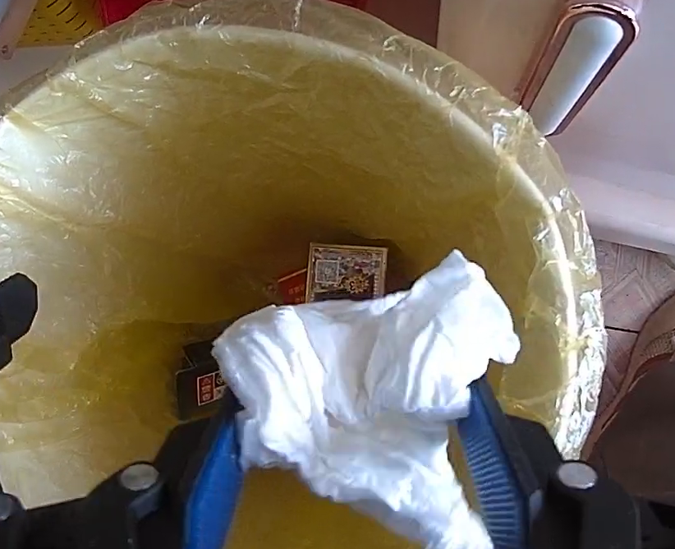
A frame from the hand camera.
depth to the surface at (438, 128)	15 centimeters.
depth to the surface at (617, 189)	31 centimeters.
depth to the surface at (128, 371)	27 centimeters.
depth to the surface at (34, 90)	17 centimeters.
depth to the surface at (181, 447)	9 centimeters.
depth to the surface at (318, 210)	32 centimeters.
